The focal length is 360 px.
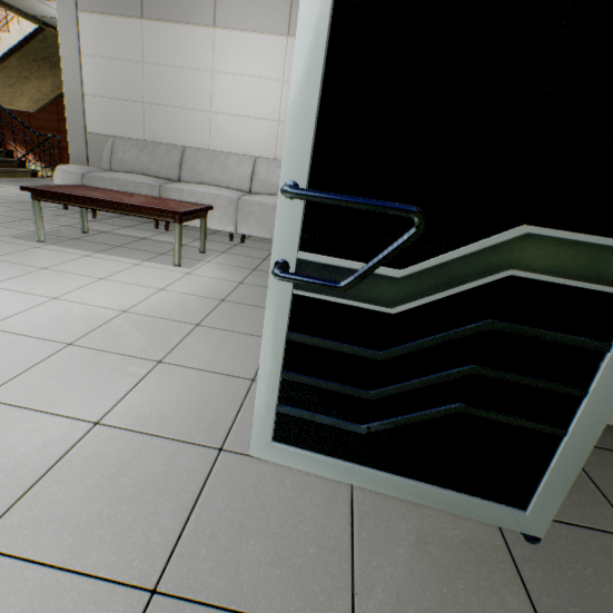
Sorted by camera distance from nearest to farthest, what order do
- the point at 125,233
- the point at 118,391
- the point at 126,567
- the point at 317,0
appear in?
the point at 317,0 < the point at 126,567 < the point at 118,391 < the point at 125,233

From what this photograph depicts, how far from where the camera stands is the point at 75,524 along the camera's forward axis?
988mm

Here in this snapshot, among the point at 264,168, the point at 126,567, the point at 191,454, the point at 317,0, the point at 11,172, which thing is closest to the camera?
the point at 317,0

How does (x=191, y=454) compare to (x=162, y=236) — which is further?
(x=162, y=236)

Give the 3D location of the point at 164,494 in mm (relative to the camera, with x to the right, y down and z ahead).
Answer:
(-459, 604, 1121)

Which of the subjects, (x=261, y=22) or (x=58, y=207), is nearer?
(x=261, y=22)

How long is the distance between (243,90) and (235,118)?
0.36m

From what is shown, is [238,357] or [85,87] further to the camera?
[85,87]

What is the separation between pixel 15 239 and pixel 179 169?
239cm

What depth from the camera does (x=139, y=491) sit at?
44.0 inches

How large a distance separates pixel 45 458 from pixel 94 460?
155mm

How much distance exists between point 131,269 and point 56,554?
259cm

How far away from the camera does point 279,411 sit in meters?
1.23

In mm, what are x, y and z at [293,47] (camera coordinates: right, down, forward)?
(-187, -3399, 4718)

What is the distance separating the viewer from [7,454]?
1.17 m

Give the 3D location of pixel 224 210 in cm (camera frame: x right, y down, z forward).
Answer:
(-108, -125, 463)

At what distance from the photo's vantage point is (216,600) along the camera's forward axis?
87 centimetres

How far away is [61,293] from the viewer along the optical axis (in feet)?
8.02

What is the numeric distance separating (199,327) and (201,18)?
4.69 m

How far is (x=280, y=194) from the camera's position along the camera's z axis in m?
0.99

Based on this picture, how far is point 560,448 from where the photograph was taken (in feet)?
3.51

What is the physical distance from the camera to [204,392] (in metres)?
1.65

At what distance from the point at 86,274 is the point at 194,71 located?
11.9 ft
